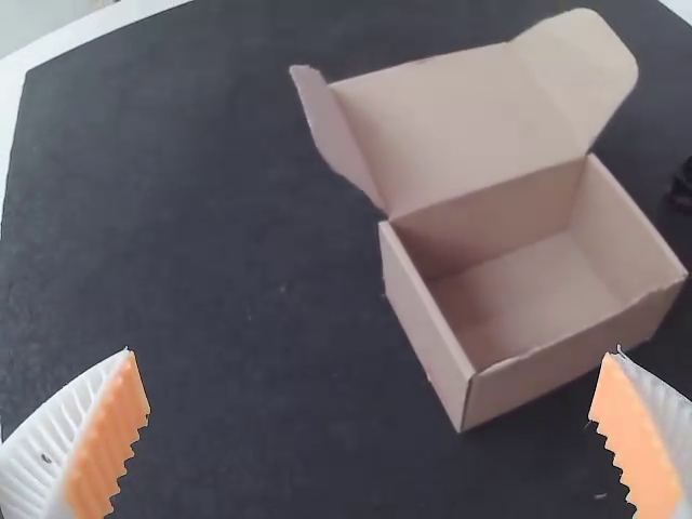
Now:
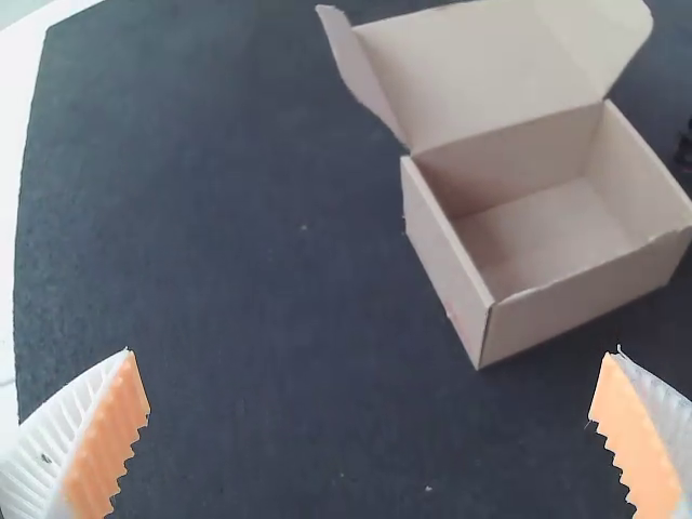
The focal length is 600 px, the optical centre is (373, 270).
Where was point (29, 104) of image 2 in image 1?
[9, 152]
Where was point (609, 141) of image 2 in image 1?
[592, 195]
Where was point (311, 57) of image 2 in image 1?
[289, 109]
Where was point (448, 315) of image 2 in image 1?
[428, 378]
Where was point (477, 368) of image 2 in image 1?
[459, 431]
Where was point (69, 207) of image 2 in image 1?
[49, 263]
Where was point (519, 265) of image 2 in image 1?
[500, 326]
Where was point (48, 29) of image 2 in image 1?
[27, 72]
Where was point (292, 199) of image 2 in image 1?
[270, 260]
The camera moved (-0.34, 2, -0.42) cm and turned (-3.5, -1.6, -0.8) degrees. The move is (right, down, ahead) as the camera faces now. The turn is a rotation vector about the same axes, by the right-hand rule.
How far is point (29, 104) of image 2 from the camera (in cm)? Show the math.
Same point in image 1: (9, 152)
Lens distortion: too large to triangulate
Depth ≈ 63.2 cm
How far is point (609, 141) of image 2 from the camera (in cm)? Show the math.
Same point in image 1: (592, 195)
Lens distortion: too large to triangulate
Depth ≈ 42.5 cm
